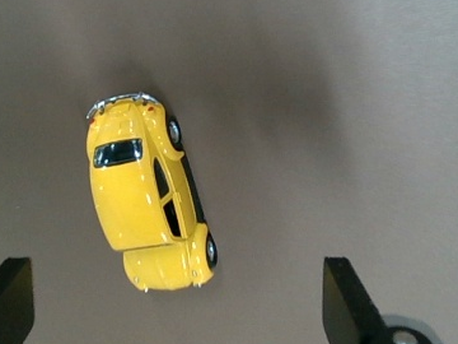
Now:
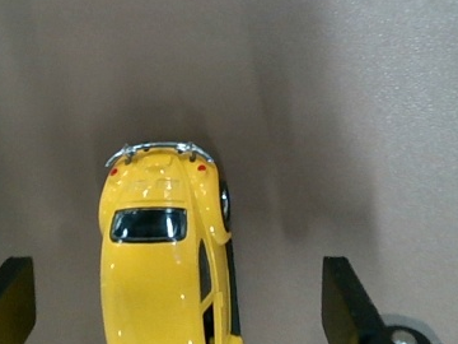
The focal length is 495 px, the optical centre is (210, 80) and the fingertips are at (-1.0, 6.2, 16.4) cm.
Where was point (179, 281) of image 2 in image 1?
[143, 188]
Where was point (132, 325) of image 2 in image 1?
[117, 221]
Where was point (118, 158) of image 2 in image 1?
[95, 111]
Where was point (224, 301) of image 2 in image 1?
[183, 197]
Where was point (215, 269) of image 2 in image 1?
[170, 177]
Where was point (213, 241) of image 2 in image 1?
[166, 158]
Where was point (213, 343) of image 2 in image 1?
[177, 226]
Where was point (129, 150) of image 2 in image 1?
[100, 104]
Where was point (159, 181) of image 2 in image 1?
[123, 122]
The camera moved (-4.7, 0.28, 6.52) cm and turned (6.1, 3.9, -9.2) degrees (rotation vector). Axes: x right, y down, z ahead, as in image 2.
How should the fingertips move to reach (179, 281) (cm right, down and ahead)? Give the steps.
In image 1: (143, 188)
Lens distortion: small
Without the rotation = (143, 188) rotated by (-6.1, -3.9, 9.2) degrees = (84, 231)
Parallax in x = 84 - 179 = -95 px
Pixels from centre = 84 - 210 = -126 px
Depth = (focal length * move right - pixels from centre * move ahead) / parallax = (495 * (-4.7) - (-126) * 6.52) / (-95) = (-2326.5 - (-821.52)) / (-95) = -1504.98 / (-95) = 15.8 cm
Right of the camera = (x - centre x) * depth / focal length = (179 - 210) * 15.8 / 495 = -1.0 cm
Down from the camera = (y - centre y) * depth / focal length = (281 - 80) * 15.8 / 495 = 6.4 cm
Offset = (right, down, depth) - fingertips = (-1.0, 6.4, 15.8) - (-1.0, 6.2, 16.4) = (0.0, 0.2, -0.6) cm
If I closed now, would that point be between the fingertips? yes
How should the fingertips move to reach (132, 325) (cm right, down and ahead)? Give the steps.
In image 1: (117, 221)
Lens distortion: small
Without the rotation = (117, 221) rotated by (-6.1, -3.9, 9.2) degrees = (51, 262)
Parallax in x = 51 - 132 = -81 px
Pixels from centre = 51 - 210 = -159 px
Depth = (focal length * move right - pixels from centre * move ahead) / parallax = (495 * (-4.7) - (-159) * 6.52) / (-81) = (-2326.5 - (-1036.68)) / (-81) = -1289.82 / (-81) = 15.9 cm
Right of the camera = (x - centre x) * depth / focal length = (132 - 210) * 15.9 / 495 = -2.5 cm
Down from the camera = (y - centre y) * depth / focal length = (325 - 80) * 15.9 / 495 = 7.9 cm
Offset = (right, down, depth) - fingertips = (-2.5, 7.9, 15.9) - (-1.0, 6.2, 16.4) = (-1.5, 1.7, -0.5) cm
If I closed now, would that point be between the fingertips? maybe
